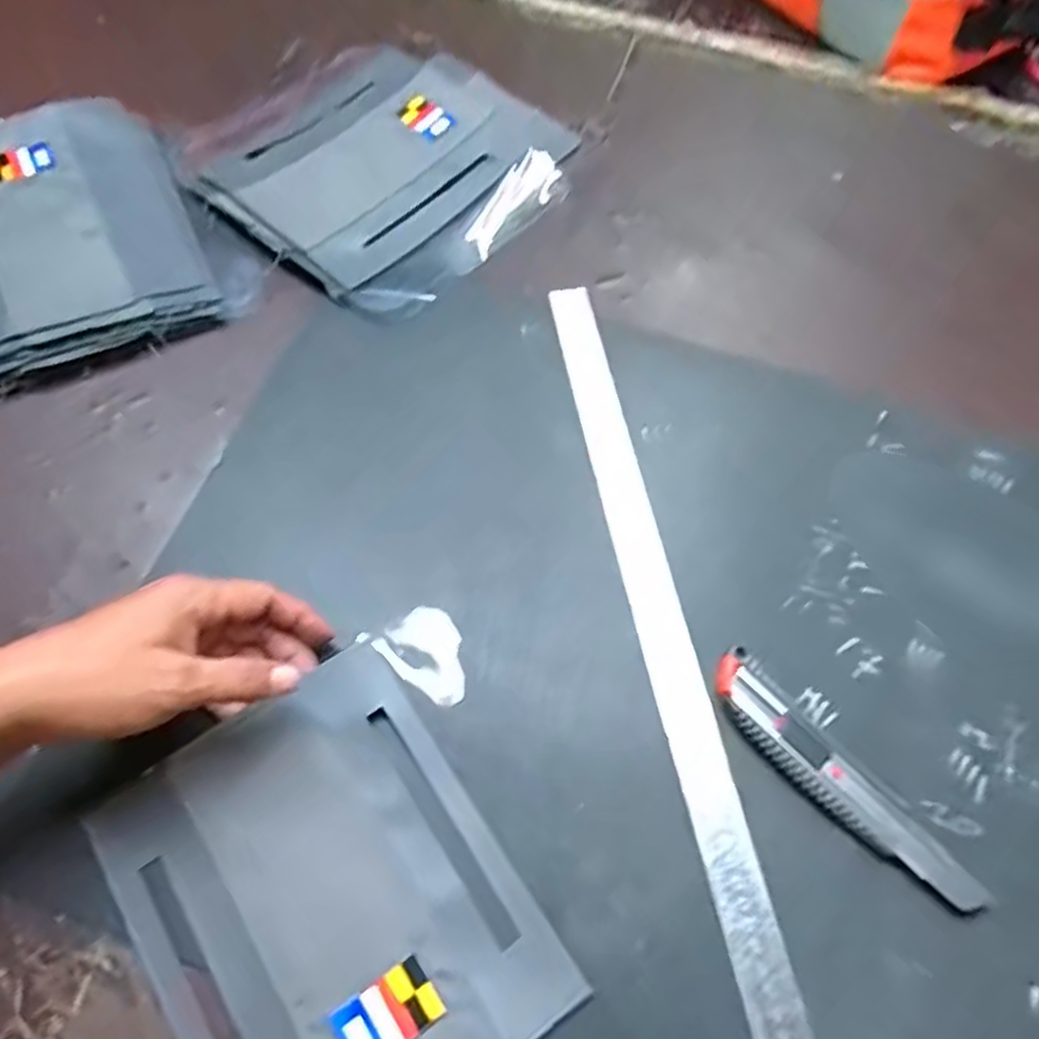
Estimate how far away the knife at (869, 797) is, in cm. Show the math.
Opposite edges: (717, 666), (973, 913)
Physical span across the view ≈ 19.6 cm
Span in pixels = √((973 - 717)² + (913 - 666)²) = 356 px
Focal length ≈ 750 px
Depth = focal length · physical span / span in pixels = 750 · 19.6 / 356 = 41.3 cm
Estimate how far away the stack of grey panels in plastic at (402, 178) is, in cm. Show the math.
Opposite edges: (176, 163), (579, 138)
Physical span across the view ≈ 33.3 cm
Span in pixels = √((579 - 176)² + (163 - 138)²) = 404 px
Depth = focal length · physical span / span in pixels = 750 · 33.3 / 404 = 61.8 cm
